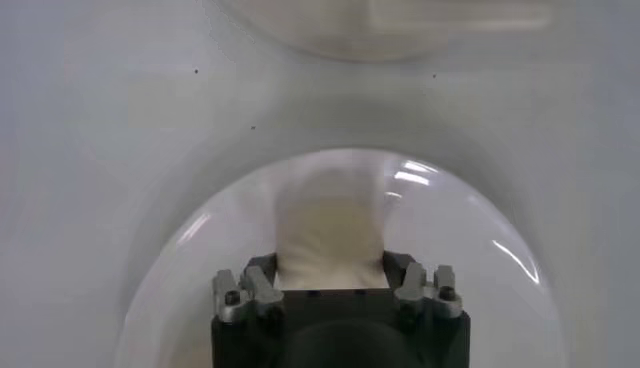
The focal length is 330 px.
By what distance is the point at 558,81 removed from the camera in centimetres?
28.7

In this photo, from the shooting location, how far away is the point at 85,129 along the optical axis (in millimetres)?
242

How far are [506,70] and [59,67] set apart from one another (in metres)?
0.357

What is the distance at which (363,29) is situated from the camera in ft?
0.881

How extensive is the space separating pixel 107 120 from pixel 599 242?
413 mm

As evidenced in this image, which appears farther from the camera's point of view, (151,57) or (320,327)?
(151,57)

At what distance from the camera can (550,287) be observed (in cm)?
27.5

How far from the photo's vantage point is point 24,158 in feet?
0.773

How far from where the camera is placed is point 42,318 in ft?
0.756

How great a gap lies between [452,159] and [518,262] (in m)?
0.093

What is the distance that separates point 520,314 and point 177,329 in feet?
0.834

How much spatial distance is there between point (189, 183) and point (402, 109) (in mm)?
178

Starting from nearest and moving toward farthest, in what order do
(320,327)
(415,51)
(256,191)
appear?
(320,327) → (256,191) → (415,51)

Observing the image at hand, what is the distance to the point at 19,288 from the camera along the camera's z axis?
0.755ft

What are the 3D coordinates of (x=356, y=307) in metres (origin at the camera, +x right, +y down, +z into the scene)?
(0.016, 0.056, 0.156)

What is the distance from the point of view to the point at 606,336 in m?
0.277

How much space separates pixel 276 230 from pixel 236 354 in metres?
0.114

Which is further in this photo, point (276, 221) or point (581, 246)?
point (581, 246)

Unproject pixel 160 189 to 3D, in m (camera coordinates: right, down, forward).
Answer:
(-0.121, 0.000, 0.245)

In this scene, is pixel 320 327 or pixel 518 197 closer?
pixel 320 327

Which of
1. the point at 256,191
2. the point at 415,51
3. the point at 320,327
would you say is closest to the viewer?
the point at 320,327

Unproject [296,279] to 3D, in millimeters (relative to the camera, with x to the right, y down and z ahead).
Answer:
(-18, 63, 233)

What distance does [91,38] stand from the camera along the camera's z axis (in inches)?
9.67
